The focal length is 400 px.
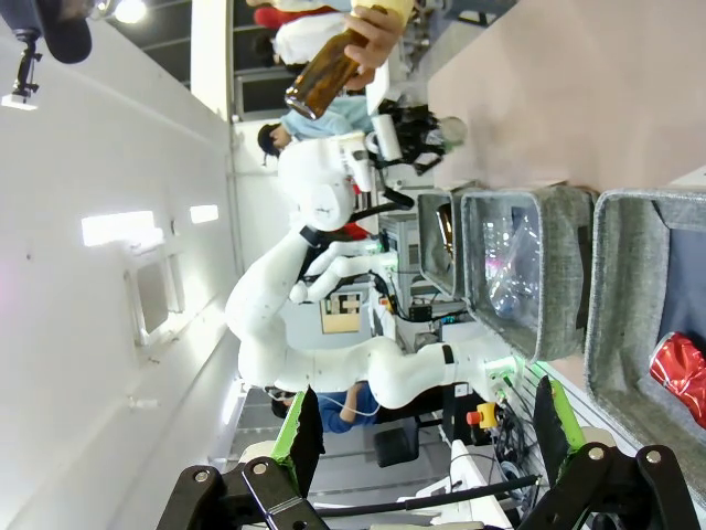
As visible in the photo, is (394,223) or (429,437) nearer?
(394,223)

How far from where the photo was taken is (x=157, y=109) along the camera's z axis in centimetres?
331.6

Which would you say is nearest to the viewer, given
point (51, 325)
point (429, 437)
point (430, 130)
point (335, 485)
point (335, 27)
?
point (430, 130)

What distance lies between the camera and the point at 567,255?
16.89 inches

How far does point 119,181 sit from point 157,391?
63.55 inches

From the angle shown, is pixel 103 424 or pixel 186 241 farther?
pixel 186 241

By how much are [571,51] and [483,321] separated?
17.46 inches

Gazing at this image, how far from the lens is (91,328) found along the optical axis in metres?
2.06

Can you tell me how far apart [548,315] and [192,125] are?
4865 millimetres

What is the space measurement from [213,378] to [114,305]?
2048 mm

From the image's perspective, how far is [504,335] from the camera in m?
0.58

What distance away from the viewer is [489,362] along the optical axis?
0.98m

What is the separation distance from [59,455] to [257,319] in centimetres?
162.0

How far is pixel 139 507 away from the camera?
81.70 inches

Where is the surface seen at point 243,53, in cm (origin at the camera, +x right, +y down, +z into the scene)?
(-173.9, -373.7, 587.0)

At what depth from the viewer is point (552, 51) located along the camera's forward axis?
0.45 metres

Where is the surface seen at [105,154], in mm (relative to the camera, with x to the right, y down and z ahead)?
(-1694, -863, 2377)

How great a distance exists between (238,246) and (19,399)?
508.6 centimetres

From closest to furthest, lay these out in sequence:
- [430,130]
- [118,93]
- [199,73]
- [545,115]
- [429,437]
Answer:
[545,115] < [430,130] < [118,93] < [429,437] < [199,73]

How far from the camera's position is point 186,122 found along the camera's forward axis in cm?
421.0

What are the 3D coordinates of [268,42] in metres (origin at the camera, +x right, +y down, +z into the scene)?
(-0.838, -2.499, 3.737)

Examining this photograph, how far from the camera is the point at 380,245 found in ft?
9.12
